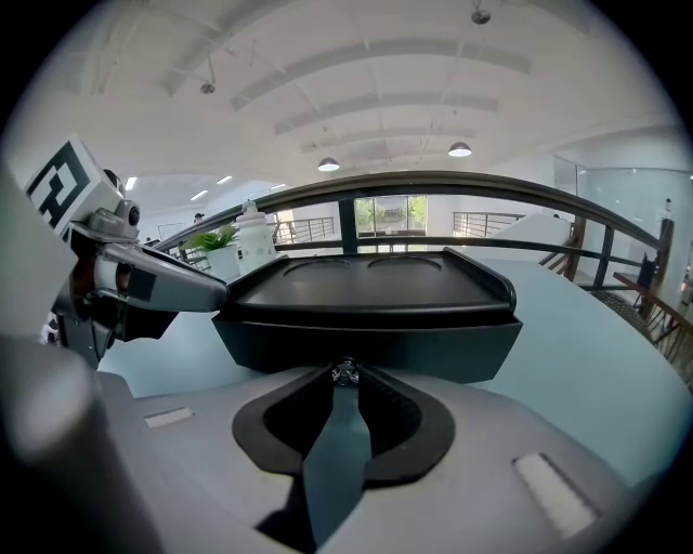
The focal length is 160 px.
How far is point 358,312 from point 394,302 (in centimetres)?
2.6

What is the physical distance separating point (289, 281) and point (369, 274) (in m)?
0.075

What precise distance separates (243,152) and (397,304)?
509.2 centimetres

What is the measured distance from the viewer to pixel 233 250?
461 millimetres

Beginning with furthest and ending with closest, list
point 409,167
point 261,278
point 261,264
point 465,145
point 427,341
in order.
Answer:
point 409,167 → point 465,145 → point 261,264 → point 261,278 → point 427,341

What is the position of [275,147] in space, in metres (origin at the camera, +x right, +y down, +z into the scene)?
(-2.020, -3.845, 3.735)

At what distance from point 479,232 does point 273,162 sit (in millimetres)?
6678

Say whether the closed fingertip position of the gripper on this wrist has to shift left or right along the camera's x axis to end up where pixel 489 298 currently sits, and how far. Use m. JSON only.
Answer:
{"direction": "right", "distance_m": 0.122}

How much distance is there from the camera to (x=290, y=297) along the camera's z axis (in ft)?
0.423

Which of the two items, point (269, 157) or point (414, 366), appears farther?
point (269, 157)

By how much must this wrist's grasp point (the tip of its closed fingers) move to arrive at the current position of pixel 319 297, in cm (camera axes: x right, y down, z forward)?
(-1.3, -4.1, 2.0)

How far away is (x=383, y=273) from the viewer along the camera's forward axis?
0.491 feet

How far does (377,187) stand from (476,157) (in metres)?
6.079

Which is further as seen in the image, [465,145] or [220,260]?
[465,145]

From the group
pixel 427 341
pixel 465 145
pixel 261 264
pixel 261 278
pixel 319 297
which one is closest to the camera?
pixel 427 341

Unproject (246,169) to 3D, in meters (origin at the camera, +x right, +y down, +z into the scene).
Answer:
(-2.618, -2.949, 3.434)

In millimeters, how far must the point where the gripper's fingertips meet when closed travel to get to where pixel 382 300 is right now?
52

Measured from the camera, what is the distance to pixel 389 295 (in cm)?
11.9

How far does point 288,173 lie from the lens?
471.4 centimetres

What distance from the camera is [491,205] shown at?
137.77 inches

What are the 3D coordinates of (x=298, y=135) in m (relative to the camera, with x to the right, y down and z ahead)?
(-1.372, -4.205, 3.721)

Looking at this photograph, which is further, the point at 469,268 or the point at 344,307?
the point at 469,268

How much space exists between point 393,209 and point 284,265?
8.153 meters

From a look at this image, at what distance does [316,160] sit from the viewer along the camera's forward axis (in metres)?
5.357

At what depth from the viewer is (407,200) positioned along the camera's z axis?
6.854 metres

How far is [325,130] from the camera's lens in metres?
3.506
